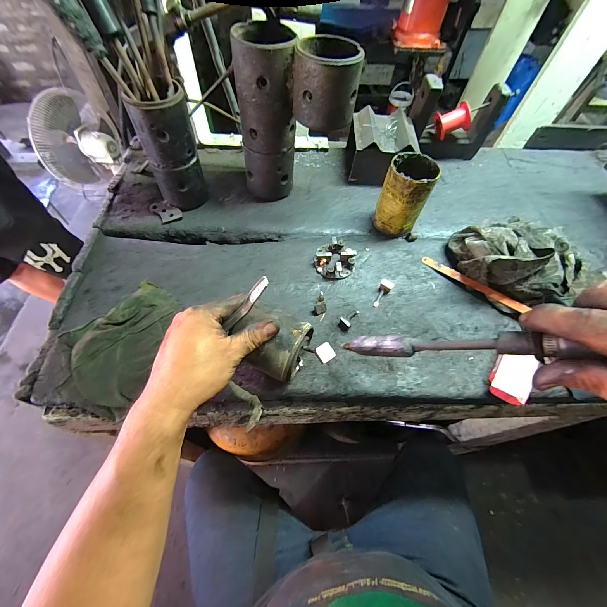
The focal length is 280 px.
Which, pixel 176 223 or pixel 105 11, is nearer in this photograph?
pixel 105 11

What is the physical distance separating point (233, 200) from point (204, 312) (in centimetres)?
33.0

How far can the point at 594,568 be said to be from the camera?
0.93m

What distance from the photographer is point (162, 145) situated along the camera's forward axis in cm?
41.6

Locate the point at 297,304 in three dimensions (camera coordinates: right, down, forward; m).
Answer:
(-0.009, 0.002, 0.446)

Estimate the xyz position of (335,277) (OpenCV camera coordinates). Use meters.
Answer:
(0.053, -0.043, 0.469)

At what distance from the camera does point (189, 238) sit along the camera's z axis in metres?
0.52

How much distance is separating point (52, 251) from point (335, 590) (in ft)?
3.38

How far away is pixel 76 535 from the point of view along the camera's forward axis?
9.29 inches

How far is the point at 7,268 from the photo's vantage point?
3.059 ft

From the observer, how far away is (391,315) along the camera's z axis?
44.1cm

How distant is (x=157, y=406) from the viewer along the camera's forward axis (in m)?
0.26

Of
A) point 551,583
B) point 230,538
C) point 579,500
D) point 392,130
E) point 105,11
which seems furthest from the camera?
point 579,500

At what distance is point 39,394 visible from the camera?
1.139ft

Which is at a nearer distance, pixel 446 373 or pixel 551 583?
pixel 446 373

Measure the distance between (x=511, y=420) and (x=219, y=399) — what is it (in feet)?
1.84

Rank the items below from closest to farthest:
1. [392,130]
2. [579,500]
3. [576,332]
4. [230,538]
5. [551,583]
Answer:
[576,332], [230,538], [392,130], [551,583], [579,500]

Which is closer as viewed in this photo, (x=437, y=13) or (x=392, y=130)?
(x=392, y=130)

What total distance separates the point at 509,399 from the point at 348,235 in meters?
0.34

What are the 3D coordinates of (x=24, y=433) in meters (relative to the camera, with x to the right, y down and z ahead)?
(-1.038, 0.484, 1.043)

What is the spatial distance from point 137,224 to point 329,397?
0.44 m

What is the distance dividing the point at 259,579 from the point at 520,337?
50.3 cm

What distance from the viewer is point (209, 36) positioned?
481mm
